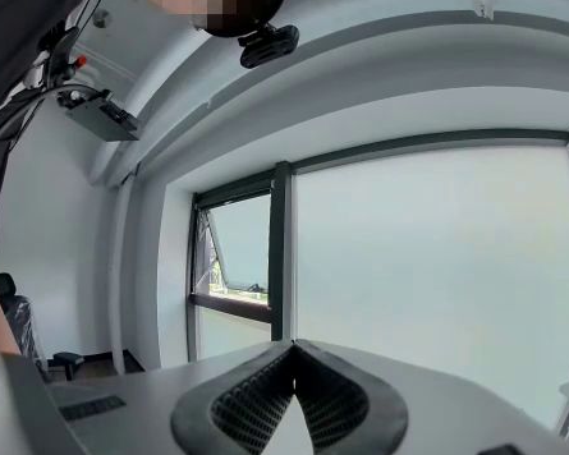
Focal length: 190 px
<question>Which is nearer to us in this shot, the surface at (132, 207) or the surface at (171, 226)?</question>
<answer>the surface at (171, 226)</answer>
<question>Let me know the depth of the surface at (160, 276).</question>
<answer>128.8 centimeters</answer>
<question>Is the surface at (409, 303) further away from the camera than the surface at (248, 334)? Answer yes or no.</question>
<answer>no</answer>
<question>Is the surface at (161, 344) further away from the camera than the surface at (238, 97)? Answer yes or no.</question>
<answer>yes</answer>
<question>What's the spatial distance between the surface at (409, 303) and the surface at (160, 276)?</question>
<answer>158.9 centimeters</answer>
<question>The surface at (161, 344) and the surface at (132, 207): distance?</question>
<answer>137.4 centimeters</answer>
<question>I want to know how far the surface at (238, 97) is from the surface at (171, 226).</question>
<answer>105.2 centimeters</answer>
